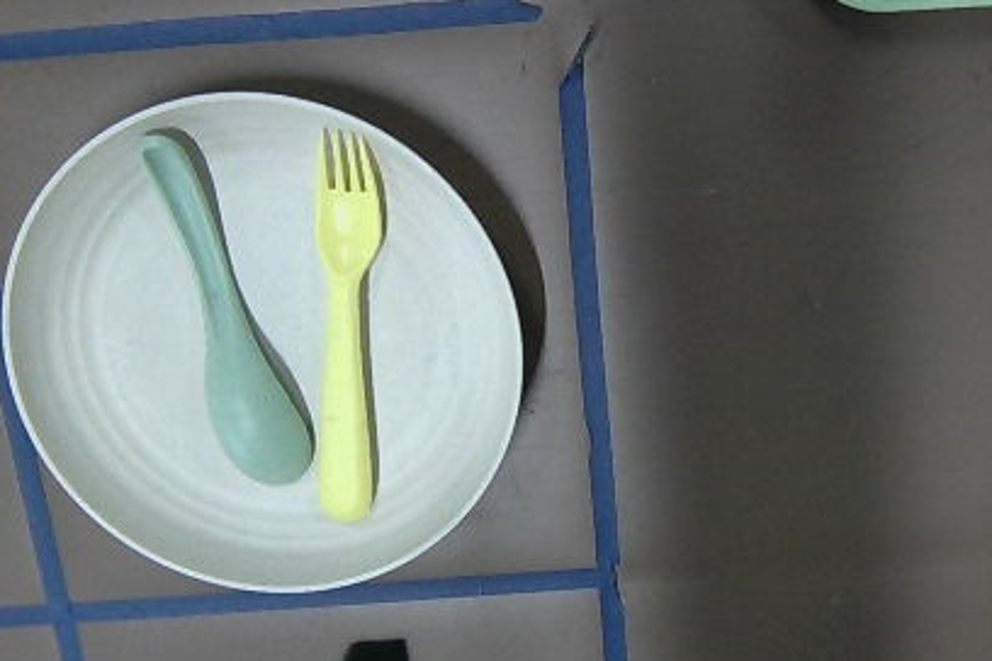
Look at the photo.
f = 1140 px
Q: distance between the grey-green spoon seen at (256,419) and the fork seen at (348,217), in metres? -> 0.093 m
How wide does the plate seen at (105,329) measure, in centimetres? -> 19.8 cm
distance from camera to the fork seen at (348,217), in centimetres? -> 43.5 cm
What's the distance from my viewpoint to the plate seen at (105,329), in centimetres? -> 45.6 cm
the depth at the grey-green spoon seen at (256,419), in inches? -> 18.0 in
